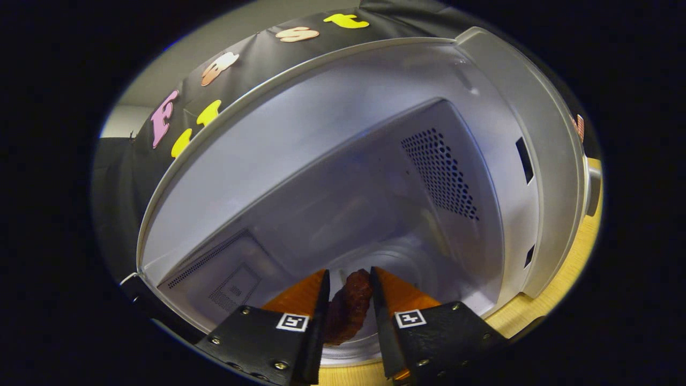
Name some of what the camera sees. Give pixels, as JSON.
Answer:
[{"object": "open microwave", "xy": [375, 161]}, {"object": "dark food", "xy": [351, 305]}]

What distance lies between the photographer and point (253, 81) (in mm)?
409

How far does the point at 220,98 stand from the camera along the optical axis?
16.09 inches
